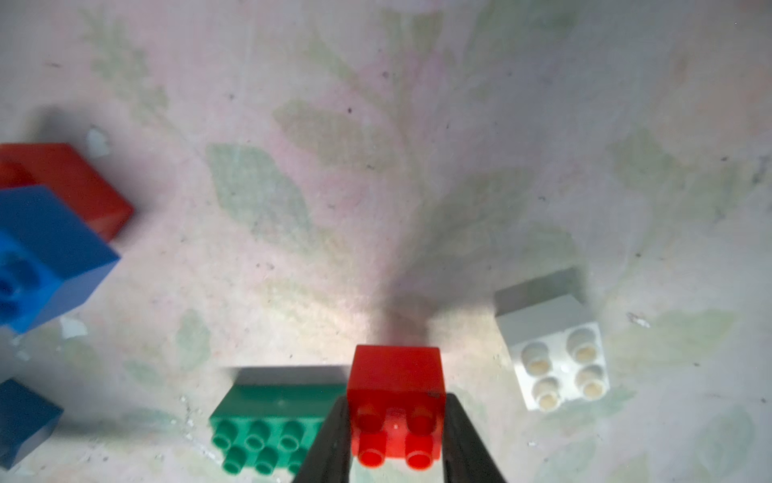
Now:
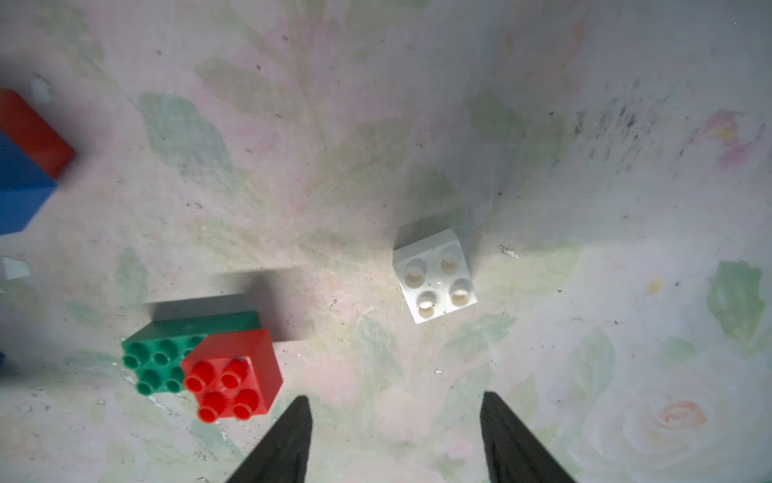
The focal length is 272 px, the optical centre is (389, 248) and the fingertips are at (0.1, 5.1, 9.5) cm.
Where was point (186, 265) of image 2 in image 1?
[253, 328]
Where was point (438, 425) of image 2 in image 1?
out of view
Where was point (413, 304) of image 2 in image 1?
[528, 390]
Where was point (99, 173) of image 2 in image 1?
[160, 231]
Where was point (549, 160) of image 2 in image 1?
[710, 215]
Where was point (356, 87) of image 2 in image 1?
[469, 132]
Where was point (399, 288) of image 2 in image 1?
[497, 359]
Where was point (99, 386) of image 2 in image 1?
[157, 442]
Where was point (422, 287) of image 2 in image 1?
[544, 374]
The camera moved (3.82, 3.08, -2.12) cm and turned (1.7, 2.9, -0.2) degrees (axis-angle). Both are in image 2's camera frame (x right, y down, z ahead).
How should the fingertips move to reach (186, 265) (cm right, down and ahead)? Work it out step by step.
Same point in image 1: (253, 328)
Lens distortion: small
With the camera's turn undone = (253, 328) rotated by (-1.7, -2.9, 0.2) degrees = (234, 339)
Shift in y = 339 - 265 = 74 px
Pixels from centre = 339 - 248 = 91 px
Depth = (focal length * move down - pixels from centre * move ahead) / shift = (272 * 3.08 - 91 * (-2.12)) / 74 = (837.76 - (-192.92)) / 74 = 1030.68 / 74 = 13.9 cm
Right of the camera = (x - centre x) * depth / focal length = (186 - 389) * 13.9 / 272 = -10.4 cm
Down from the camera = (y - centre y) * depth / focal length = (265 - 248) * 13.9 / 272 = 0.9 cm
Offset = (right, down, depth) - fingertips = (-10.4, 0.9, 13.9) - (0.1, 5.1, 9.5) = (-10.5, -4.2, 4.4) cm
Between the fingers? no
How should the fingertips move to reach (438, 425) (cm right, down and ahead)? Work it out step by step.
Same point in image 1: out of view, so can't triangulate
Depth ~ 17.7 cm
Right of the camera ~ 3.2 cm
Down from the camera ~ 10.7 cm
Offset = (right, down, depth) - fingertips = (3.2, 10.7, 17.7) - (0.1, 5.1, 9.5) = (3.1, 5.6, 8.2) cm
Between the fingers? no
